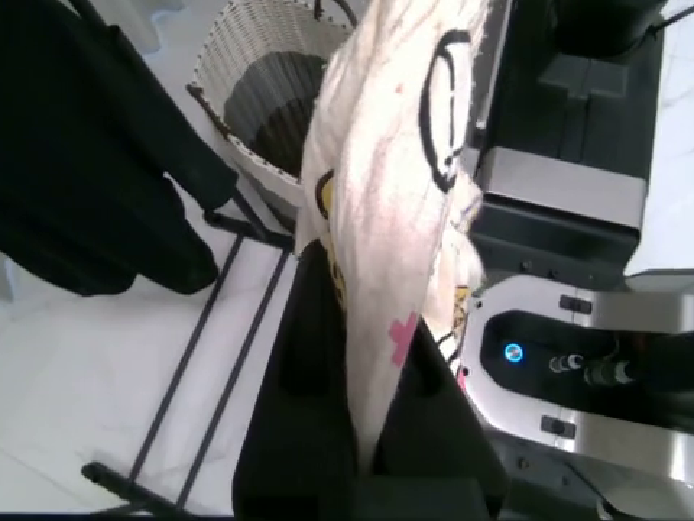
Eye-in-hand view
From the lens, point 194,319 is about 1.21 metres away.
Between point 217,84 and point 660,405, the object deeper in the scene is point 217,84.
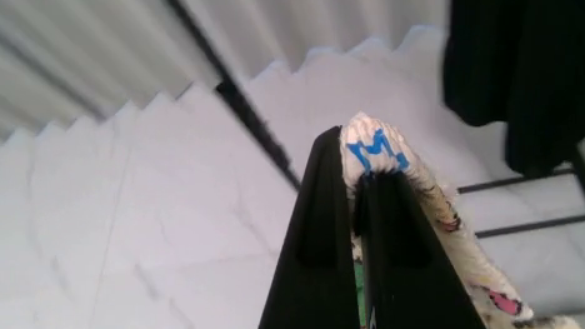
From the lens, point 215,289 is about 1.30 metres away.
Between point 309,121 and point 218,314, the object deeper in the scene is point 309,121.
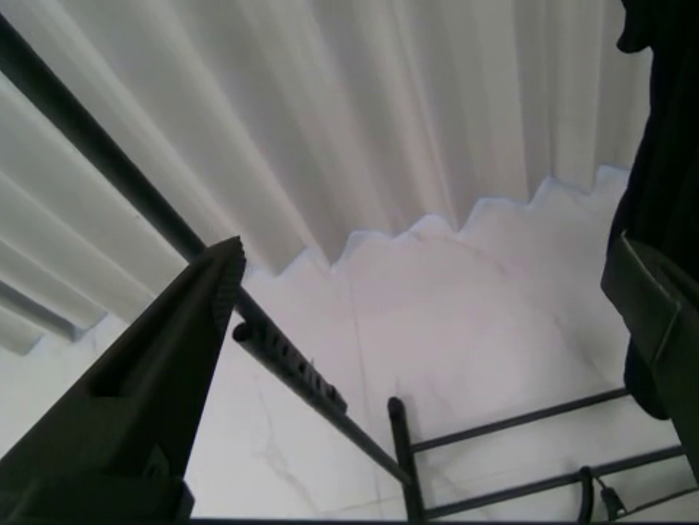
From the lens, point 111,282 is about 1.50 metres away.
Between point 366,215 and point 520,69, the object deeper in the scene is point 366,215.
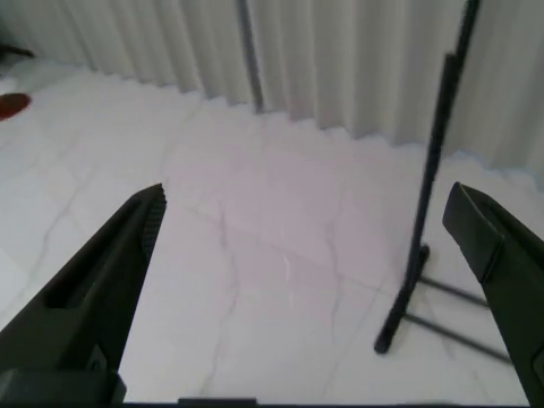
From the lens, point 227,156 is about 1.73 metres away.
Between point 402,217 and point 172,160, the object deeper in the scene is point 172,160.
